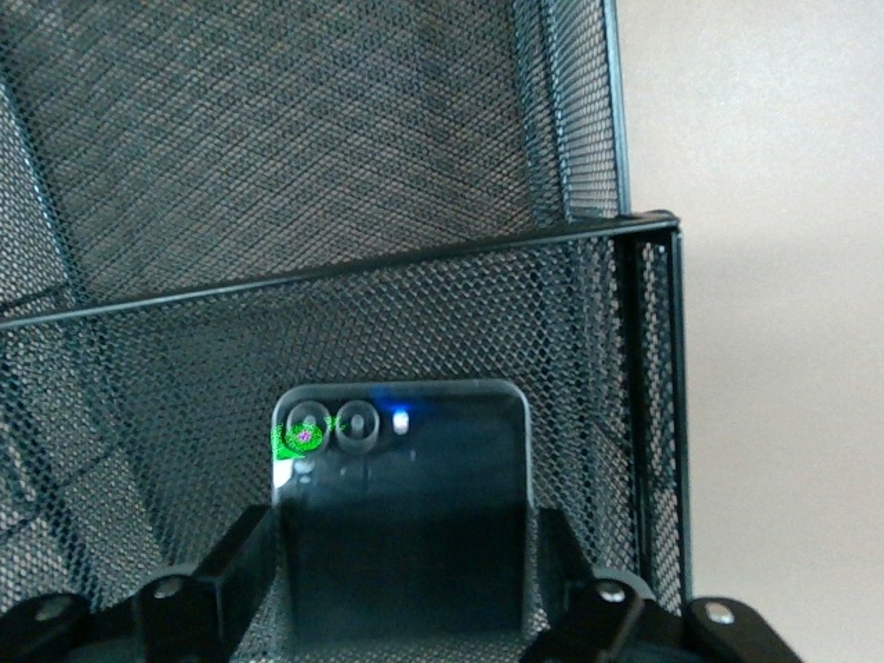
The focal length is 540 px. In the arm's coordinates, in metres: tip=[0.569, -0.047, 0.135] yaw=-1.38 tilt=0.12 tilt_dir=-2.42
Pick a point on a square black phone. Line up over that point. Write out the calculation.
Square black phone: pixel (402, 518)
Where the gripper would land: (410, 528)
Error right in the image: about -0.001 m
Error up in the image: about 0.014 m
Image right, in the arm's axes = (cos(yaw), sin(yaw)) = (cos(-1.38), sin(-1.38)) = (0.190, -0.982)
Image up, in the arm's axes = (-sin(yaw), cos(yaw)) = (0.982, 0.190)
Move = error right * image right + error up * image up = -0.001 * (0.190, -0.982) + 0.014 * (0.982, 0.190) = (0.014, 0.004) m
New position = tip + move = (0.569, -0.047) + (0.014, 0.004) = (0.583, -0.043) m
Length of the move = sqrt(0.014^2 + 0.004^2) = 0.015 m
Already lined up (within 0.02 m)? 0.015 < 0.02, so yes
